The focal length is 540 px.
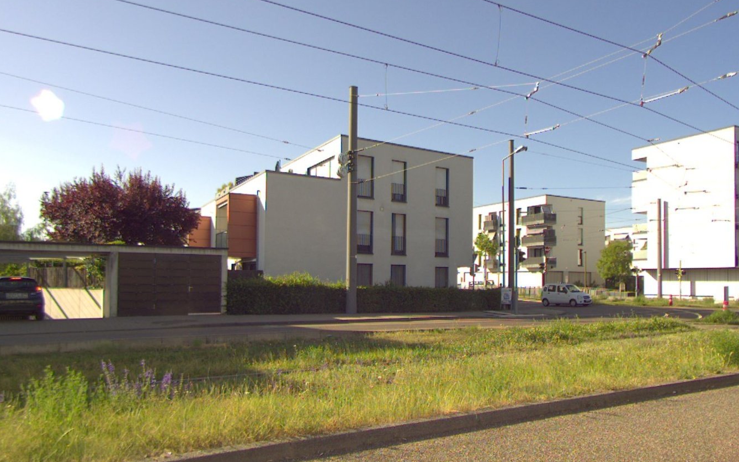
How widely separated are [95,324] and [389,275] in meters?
13.7

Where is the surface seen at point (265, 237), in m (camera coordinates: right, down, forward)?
(-5.15, 0.32, 26.80)

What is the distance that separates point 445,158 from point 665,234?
3769cm

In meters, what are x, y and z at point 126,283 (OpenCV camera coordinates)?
(-9.08, 1.91, 20.10)

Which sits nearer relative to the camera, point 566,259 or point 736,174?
point 736,174

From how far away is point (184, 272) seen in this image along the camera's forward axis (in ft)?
69.5

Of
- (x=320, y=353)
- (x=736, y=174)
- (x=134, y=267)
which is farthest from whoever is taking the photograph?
(x=736, y=174)

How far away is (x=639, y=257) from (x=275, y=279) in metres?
51.7

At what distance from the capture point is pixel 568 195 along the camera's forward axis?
257 ft

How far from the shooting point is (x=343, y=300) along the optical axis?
24626mm

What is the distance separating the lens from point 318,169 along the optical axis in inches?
1265

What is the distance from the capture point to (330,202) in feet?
94.9

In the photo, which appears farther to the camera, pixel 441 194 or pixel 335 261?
pixel 441 194

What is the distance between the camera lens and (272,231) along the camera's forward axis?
26980mm

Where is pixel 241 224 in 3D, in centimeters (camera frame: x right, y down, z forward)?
(-649, -32, 2748)

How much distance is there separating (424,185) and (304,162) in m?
7.47

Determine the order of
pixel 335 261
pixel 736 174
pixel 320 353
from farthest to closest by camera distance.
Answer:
pixel 736 174 > pixel 335 261 > pixel 320 353

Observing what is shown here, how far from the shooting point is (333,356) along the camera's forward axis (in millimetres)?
9842

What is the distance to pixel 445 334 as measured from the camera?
44.9 ft

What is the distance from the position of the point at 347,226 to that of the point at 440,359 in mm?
15227

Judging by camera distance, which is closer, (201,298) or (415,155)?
(201,298)

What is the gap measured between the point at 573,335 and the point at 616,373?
6481mm

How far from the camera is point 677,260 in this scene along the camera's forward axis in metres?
57.7
